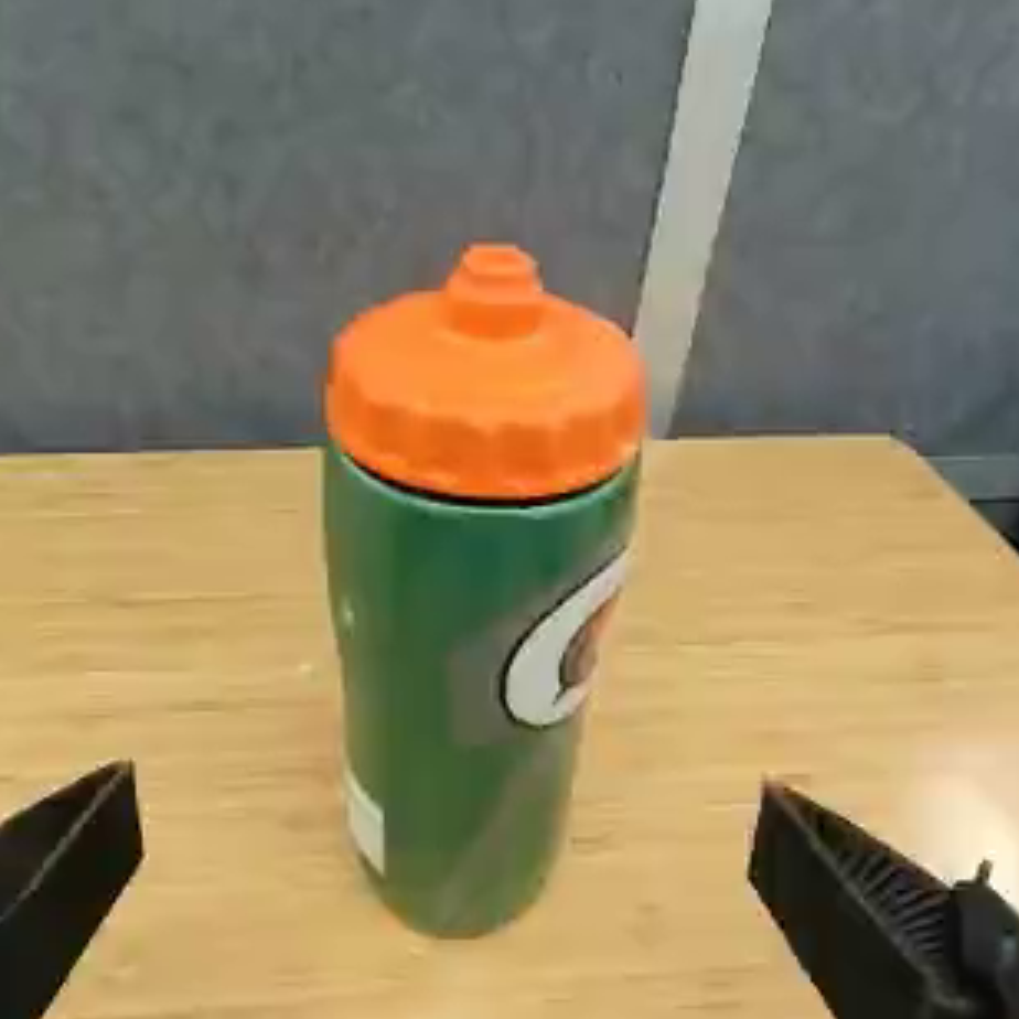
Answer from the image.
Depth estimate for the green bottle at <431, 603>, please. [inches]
7.0 inches

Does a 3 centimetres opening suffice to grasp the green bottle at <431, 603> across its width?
no

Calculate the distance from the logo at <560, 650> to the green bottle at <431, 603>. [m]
0.036 metres

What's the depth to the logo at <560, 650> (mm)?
192 millimetres

